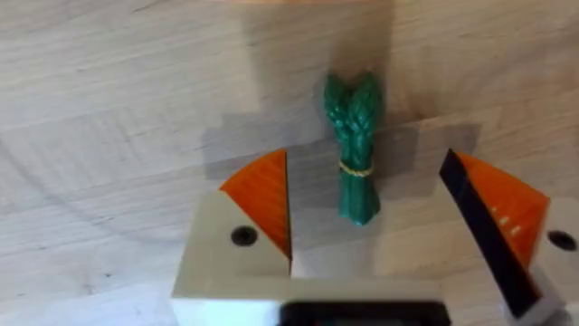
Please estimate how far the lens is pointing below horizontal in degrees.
67°
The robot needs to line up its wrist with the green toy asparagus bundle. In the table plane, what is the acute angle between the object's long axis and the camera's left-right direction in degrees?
85°
